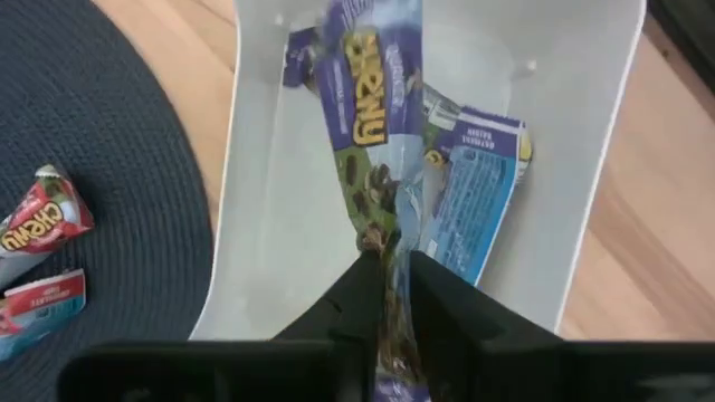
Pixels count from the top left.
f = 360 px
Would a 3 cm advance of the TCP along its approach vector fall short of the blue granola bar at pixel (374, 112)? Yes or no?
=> no
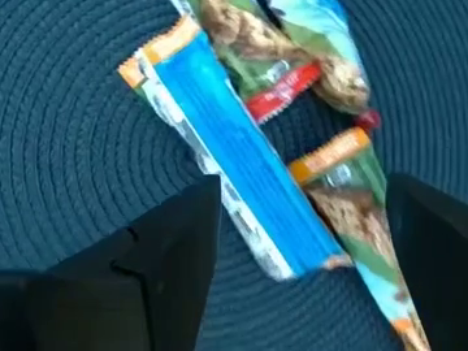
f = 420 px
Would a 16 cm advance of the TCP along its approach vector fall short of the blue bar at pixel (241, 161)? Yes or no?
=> no
